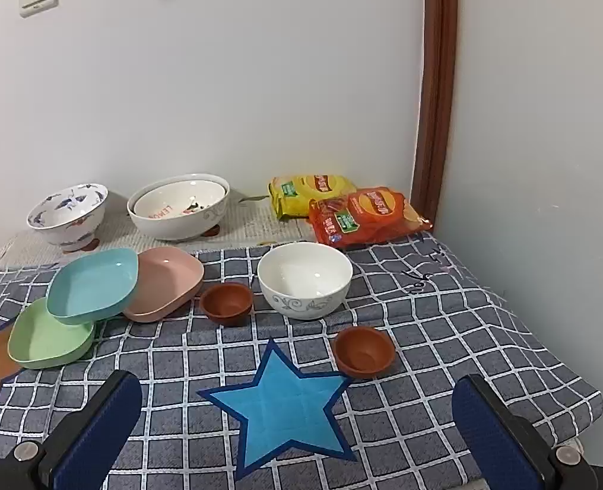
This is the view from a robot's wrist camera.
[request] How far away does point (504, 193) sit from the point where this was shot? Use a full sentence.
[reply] Judging by eye, point (504, 193) is 596 millimeters from the camera.
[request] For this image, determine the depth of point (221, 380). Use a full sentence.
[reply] Looking through the camera, point (221, 380) is about 388 millimeters away.
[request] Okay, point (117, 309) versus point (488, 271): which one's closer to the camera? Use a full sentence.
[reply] Comparing point (117, 309) and point (488, 271), the smaller distance from the camera belongs to point (117, 309).
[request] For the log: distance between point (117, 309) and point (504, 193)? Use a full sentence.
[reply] The estimated distance from point (504, 193) to point (117, 309) is 654 millimeters.
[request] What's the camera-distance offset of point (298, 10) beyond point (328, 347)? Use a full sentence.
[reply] From the camera, point (298, 10) is more distant than point (328, 347) by 183 millimeters.
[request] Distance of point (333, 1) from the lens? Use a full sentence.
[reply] Seen from the camera, point (333, 1) lies at a depth of 612 millimeters.
